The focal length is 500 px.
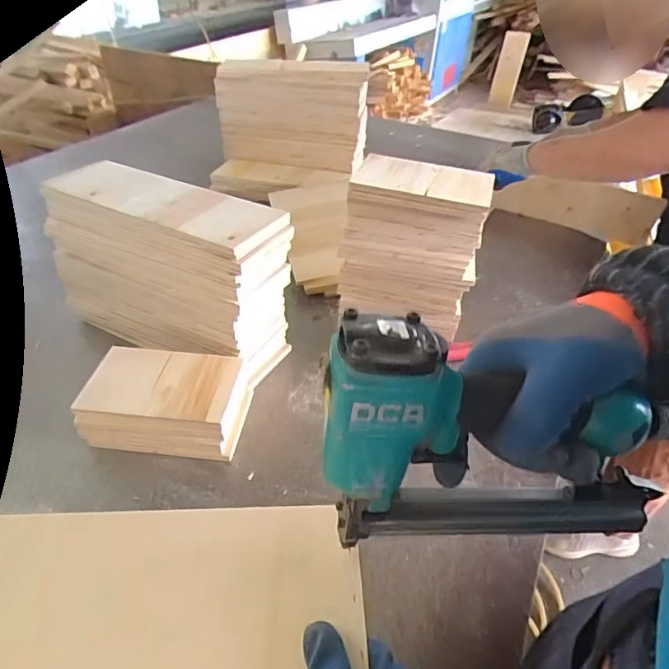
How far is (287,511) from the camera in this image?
37.1cm

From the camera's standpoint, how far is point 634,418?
1.007 feet

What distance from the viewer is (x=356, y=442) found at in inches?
10.46

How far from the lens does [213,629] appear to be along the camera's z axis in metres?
0.315

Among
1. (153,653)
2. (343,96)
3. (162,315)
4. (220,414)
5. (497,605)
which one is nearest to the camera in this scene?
(153,653)

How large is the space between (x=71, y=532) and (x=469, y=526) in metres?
0.275

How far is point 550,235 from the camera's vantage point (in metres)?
1.154

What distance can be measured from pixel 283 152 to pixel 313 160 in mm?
82

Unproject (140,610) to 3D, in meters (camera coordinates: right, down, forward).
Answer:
(-0.124, 0.176, 0.319)

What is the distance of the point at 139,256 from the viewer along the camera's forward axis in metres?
0.685

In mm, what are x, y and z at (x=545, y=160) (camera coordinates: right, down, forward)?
(376, -310, 890)

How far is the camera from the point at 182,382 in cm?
63.7

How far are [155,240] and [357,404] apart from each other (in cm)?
49.4

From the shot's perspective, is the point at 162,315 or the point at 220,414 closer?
the point at 220,414

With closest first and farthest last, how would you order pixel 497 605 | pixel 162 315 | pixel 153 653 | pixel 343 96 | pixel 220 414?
pixel 153 653 < pixel 497 605 < pixel 220 414 < pixel 162 315 < pixel 343 96

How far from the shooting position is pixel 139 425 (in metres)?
0.610

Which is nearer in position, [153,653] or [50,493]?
[153,653]

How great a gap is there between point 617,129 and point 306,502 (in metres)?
0.753

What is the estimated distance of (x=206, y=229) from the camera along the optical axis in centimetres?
61.9

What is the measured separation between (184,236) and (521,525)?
0.488m

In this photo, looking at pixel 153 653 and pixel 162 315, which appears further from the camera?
pixel 162 315

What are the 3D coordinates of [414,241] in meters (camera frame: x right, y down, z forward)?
(0.111, -0.129, 0.696)

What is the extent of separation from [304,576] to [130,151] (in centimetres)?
165.8
